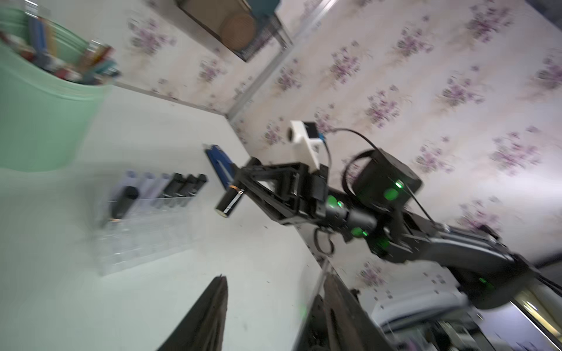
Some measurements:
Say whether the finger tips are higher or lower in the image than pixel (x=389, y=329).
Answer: higher
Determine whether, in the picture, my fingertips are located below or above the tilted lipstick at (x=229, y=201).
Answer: below
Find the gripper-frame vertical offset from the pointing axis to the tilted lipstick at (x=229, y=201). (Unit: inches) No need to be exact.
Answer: 2 down
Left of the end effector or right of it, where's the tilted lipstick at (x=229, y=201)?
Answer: left
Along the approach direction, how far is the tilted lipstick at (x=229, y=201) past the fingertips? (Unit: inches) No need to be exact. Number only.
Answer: 5
